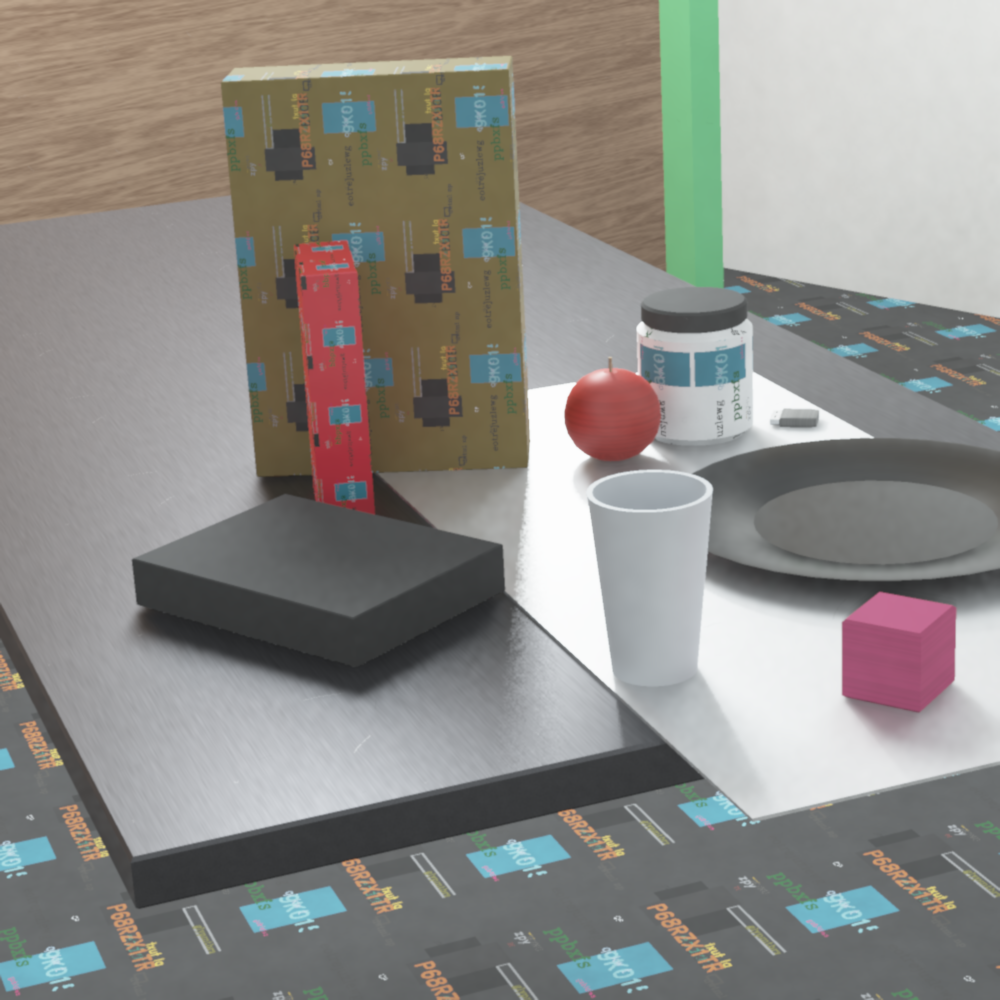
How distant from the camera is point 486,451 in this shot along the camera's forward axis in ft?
5.17

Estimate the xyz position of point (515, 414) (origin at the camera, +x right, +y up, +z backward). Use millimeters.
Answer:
(11, 58, -1567)

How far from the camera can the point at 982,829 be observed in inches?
111.33

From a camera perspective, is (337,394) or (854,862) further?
(854,862)

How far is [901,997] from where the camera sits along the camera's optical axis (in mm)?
2481

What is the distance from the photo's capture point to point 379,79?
1494mm

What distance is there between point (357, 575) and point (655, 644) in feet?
0.65

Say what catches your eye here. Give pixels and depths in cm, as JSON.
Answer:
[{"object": "cup", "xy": [651, 571], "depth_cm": 119.9}, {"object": "jar", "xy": [698, 363], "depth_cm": 158.1}]

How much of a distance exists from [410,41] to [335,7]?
0.703ft

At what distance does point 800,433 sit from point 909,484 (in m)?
0.14

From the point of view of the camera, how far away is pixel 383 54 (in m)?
4.70

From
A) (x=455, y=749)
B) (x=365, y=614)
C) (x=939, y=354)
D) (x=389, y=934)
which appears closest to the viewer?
(x=455, y=749)

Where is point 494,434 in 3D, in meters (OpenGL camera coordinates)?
(-0.004, 0.045, -1.572)

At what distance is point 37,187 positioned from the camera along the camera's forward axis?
4191 mm

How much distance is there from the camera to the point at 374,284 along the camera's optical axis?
1540mm

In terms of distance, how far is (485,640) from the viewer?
4.278 feet

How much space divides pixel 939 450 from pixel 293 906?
4.652 feet

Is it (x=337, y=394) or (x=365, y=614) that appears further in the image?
(x=337, y=394)
